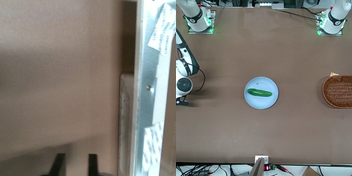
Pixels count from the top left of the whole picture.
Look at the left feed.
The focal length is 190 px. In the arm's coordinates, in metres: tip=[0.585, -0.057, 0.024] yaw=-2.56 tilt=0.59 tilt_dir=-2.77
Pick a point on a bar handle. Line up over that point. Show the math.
Bar handle: pixel (125, 125)
Going straight down, the gripper lands at: (64, 146)
Error right in the image ≈ 0.067 m
Error up in the image ≈ 0.009 m
Image right, in the arm's axes = (cos(yaw), sin(yaw)) = (cos(-2.56), sin(-2.56)) = (-0.836, -0.549)
Image up, in the arm's axes = (-sin(yaw), cos(yaw)) = (0.549, -0.836)
Move = error right × image right + error up × image up = 0.067 × (-0.836, -0.549) + 0.009 × (0.549, -0.836) = (-0.051, -0.044) m
New position = tip + move = (0.585, -0.057) + (-0.051, -0.044) = (0.534, -0.101) m
Length of the move = √((-0.051)² + (-0.044)²) = 0.067 m
Lined up to begin with (within 0.02 m)? 0.067 ≥ 0.02, so no
